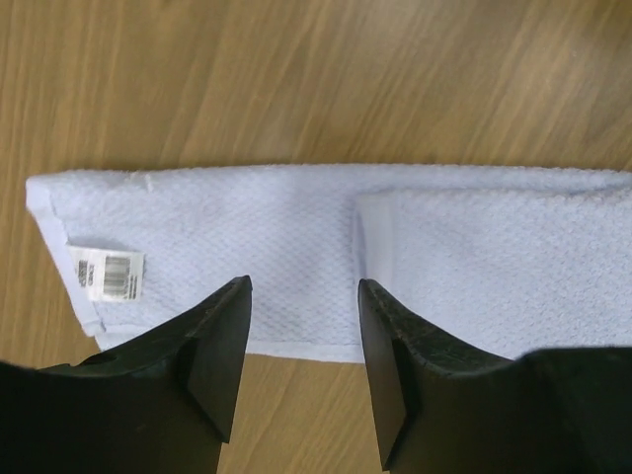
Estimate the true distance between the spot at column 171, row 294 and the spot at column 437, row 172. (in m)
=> My estimate is 0.172 m.
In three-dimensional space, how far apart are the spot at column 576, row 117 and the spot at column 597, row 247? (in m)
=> Straight line: 0.062 m.
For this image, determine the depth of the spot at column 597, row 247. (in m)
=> About 0.178 m from the camera.
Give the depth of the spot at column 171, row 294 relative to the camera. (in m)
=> It's about 0.239 m away.
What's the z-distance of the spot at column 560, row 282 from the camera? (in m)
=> It's 0.190 m away.
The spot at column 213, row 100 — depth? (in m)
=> The depth is 0.200 m.
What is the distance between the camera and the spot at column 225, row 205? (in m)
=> 0.209 m or so.
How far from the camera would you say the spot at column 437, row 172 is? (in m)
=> About 0.194 m.
